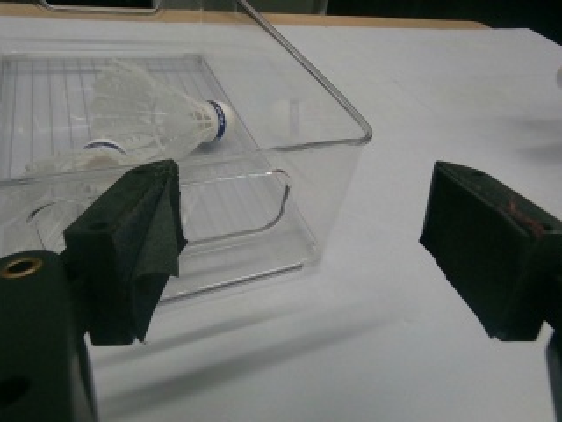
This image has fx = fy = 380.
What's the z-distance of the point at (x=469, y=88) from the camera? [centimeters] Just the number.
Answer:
41.6
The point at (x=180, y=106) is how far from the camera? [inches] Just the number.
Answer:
8.2
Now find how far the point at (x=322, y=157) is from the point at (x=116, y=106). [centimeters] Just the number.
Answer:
12.9
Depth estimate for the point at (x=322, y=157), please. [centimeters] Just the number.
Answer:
14.2
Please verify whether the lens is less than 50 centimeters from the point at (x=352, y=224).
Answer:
Yes
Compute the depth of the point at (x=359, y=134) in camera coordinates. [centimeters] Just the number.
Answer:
15.5
